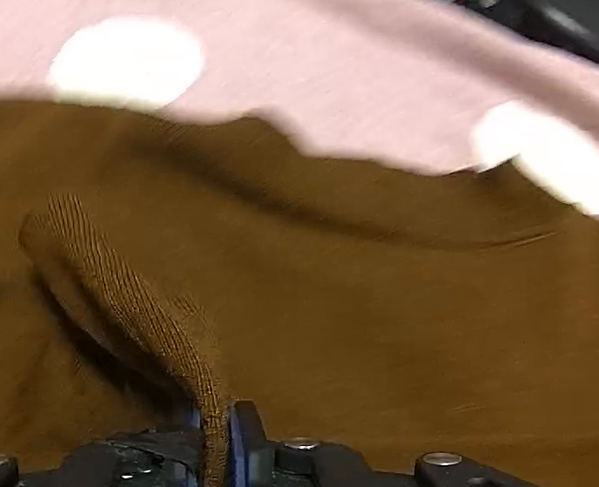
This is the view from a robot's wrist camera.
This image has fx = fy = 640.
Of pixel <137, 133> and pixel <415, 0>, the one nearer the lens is pixel <137, 133>.
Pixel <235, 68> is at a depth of 311 millimeters.
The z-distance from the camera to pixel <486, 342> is 225 millimeters.
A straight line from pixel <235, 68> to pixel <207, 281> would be 128 millimeters long.
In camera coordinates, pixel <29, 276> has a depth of 213 millimeters.
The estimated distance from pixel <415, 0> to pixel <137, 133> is 180 millimeters.
